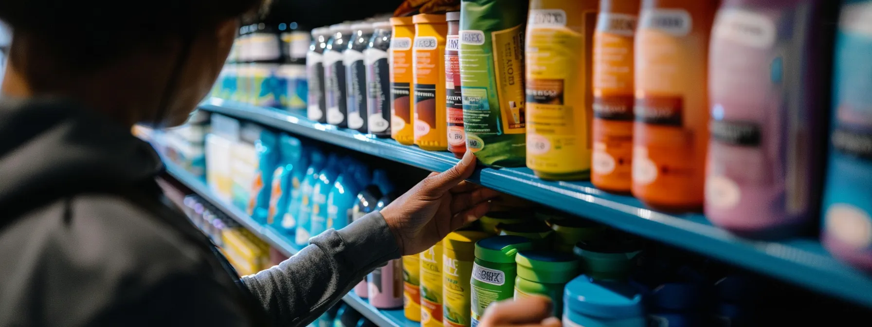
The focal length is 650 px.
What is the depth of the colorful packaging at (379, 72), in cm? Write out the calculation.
Opposite edges: (378, 21), (376, 136)
Real size ≈ 26.7 cm
Size in the image = √((378 - 376)² + (136 - 21)²) = 115 px
Depth = focal length × real size / size in the image = 650 × 26.7 / 115 = 150.9 cm
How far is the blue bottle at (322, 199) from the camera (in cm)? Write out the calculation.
Opposite edges: (335, 153), (313, 236)
Real size ≈ 26.8 cm
Size in the image = √((335 - 313)² + (236 - 153)²) = 86 px
Depth = focal length × real size / size in the image = 650 × 26.8 / 86 = 202.6 cm
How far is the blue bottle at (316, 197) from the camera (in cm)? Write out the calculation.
Opposite edges: (322, 151), (302, 245)
Real size ≈ 30.7 cm
Size in the image = √((322 - 302)² + (245 - 151)²) = 96 px
Depth = focal length × real size / size in the image = 650 × 30.7 / 96 = 207.9 cm
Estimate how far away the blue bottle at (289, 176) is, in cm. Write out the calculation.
Opposite edges: (295, 137), (279, 229)
Real size ≈ 33.2 cm
Size in the image = √((295 - 279)² + (229 - 137)²) = 93 px
Depth = focal length × real size / size in the image = 650 × 33.2 / 93 = 232.0 cm
